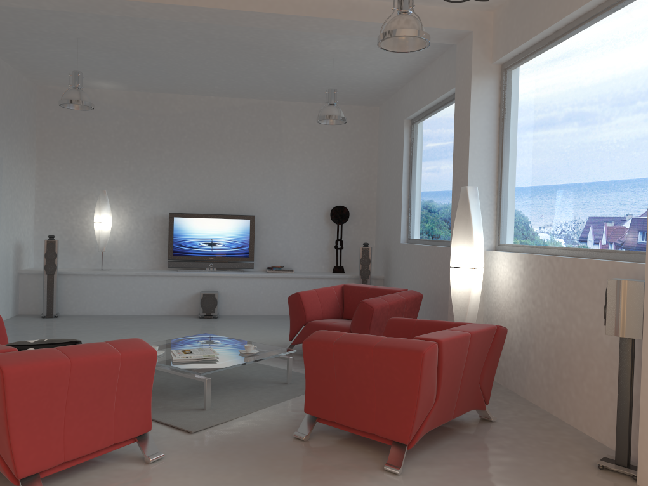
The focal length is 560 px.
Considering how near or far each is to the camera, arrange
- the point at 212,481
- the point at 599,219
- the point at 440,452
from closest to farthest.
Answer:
the point at 212,481 → the point at 440,452 → the point at 599,219

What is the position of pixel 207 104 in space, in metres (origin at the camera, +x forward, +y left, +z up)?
(9.21, 1.90, 2.27)

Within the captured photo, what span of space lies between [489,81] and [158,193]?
18.7ft

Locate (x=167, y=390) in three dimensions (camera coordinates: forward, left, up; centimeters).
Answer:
(459, 127, -120)

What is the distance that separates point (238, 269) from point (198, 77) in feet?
10.2

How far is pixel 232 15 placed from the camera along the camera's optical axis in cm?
517

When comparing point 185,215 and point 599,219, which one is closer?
point 599,219

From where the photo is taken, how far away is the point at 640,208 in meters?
3.58

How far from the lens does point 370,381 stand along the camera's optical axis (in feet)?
11.0

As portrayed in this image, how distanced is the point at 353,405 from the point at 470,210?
2.26 m

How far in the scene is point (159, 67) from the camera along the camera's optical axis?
763cm

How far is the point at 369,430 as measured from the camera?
337cm

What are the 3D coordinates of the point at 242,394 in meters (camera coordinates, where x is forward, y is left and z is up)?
(4.54, 0.66, -1.22)

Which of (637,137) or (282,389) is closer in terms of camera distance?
(637,137)

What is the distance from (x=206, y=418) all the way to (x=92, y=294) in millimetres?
5227

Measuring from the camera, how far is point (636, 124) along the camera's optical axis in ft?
11.9

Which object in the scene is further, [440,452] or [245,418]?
[245,418]

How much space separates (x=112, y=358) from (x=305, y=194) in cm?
670

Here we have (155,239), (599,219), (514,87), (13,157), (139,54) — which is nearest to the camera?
(599,219)

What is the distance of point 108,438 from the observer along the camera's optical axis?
121 inches

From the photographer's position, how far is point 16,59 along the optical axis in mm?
7430

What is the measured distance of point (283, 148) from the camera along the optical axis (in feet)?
30.9

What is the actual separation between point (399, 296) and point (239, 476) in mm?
3107
